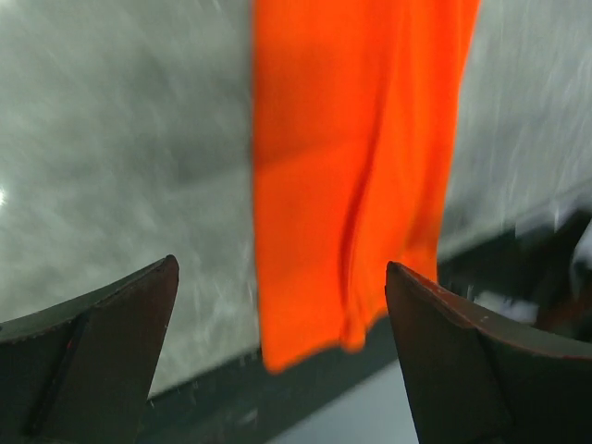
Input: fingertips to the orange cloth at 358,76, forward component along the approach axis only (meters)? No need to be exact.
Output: 0.16 m
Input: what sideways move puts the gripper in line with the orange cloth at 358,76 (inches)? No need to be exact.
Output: right by 2 in
